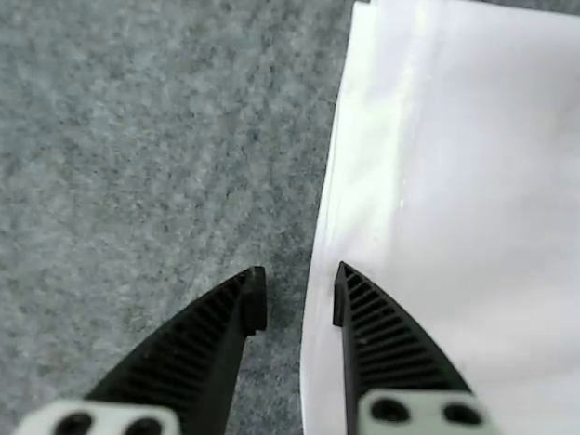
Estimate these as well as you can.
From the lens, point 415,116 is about 0.131 m away.
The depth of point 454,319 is 0.135 m.
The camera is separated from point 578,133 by 0.129 m.
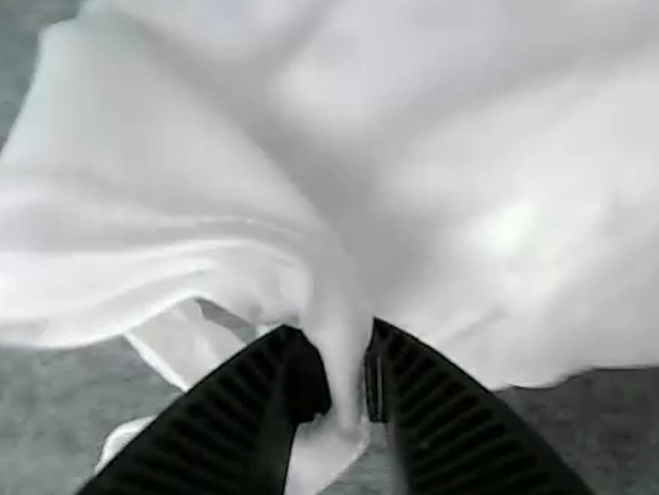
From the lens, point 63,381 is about 0.241 m away.
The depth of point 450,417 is 0.099 m.
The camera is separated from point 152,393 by 0.241 m.
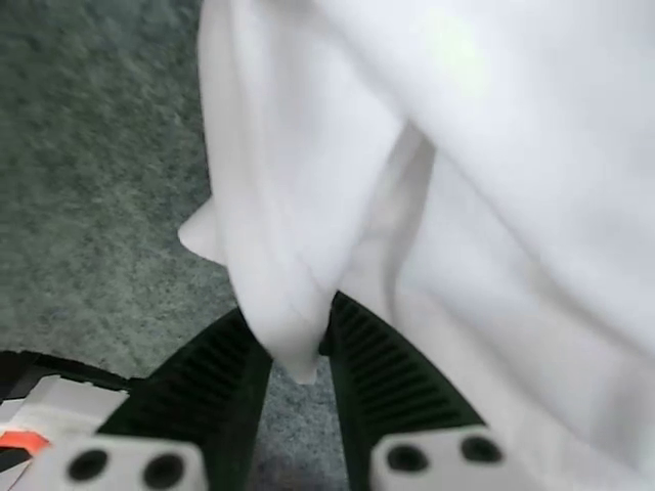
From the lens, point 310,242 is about 0.122 m away.
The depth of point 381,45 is 0.094 m.
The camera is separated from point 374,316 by 0.117 m.
